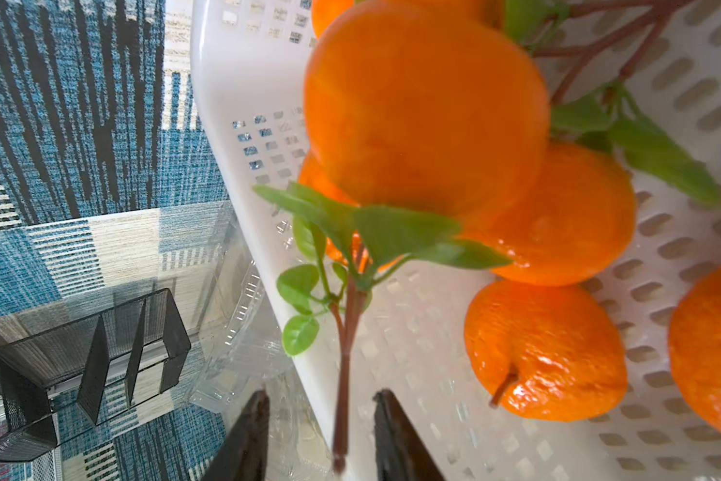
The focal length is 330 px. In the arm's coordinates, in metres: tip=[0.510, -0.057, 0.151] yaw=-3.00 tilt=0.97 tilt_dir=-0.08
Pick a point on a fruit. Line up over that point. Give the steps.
Fruit: pixel (541, 335)
Where the gripper would land: (478, 318)
Error right in the picture ≈ 0.023 m
Error up in the picture ≈ 0.004 m
Picture right, in the arm's axes = (cos(yaw), sin(yaw)) = (cos(-3.00), sin(-3.00)) = (-0.990, -0.141)
Picture up, in the arm's axes = (-sin(yaw), cos(yaw)) = (0.141, -0.990)
Move = error right × picture right + error up × picture up = 0.023 × (-0.990, -0.141) + 0.004 × (0.141, -0.990) = (-0.022, -0.007) m
Goal = tip + move = (0.510, -0.057) + (-0.022, -0.007) = (0.488, -0.064) m
Length of the move = √((-0.022)² + (-0.007)²) = 0.023 m
Already lined up (within 0.02 m)? 0.023 ≥ 0.02, so no
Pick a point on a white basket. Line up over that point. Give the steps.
White basket: pixel (641, 460)
Where the gripper would land: (478, 318)
Error right in the picture ≈ 0.053 m
Error up in the picture ≈ -0.052 m
Picture right, in the arm's axes = (cos(yaw), sin(yaw)) = (cos(-3.00), sin(-3.00)) = (-0.990, -0.141)
Picture up, in the arm's axes = (-sin(yaw), cos(yaw)) = (0.141, -0.990)
Move = error right × picture right + error up × picture up = 0.053 × (-0.990, -0.141) + (-0.052) × (0.141, -0.990) = (-0.060, 0.044) m
Goal = tip + move = (0.510, -0.057) + (-0.060, 0.044) = (0.450, -0.013) m
Length of the move = √((-0.060)² + 0.044²) = 0.074 m
Already lined up (within 0.02 m)? 0.074 ≥ 0.02, so no
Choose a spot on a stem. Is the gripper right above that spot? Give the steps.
Stem: pixel (512, 377)
Where the gripper would land: (478, 318)
Error right in the picture ≈ 0.018 m
Error up in the picture ≈ -0.015 m
Picture right, in the arm's axes = (cos(yaw), sin(yaw)) = (cos(-3.00), sin(-3.00)) = (-0.990, -0.141)
Picture up, in the arm's axes = (-sin(yaw), cos(yaw)) = (0.141, -0.990)
Move = error right × picture right + error up × picture up = 0.018 × (-0.990, -0.141) + (-0.015) × (0.141, -0.990) = (-0.020, 0.012) m
Goal = tip + move = (0.510, -0.057) + (-0.020, 0.012) = (0.490, -0.045) m
Length of the move = √((-0.020)² + 0.012²) = 0.023 m
Lined up (within 0.02 m)? 0.023 ≥ 0.02, so no
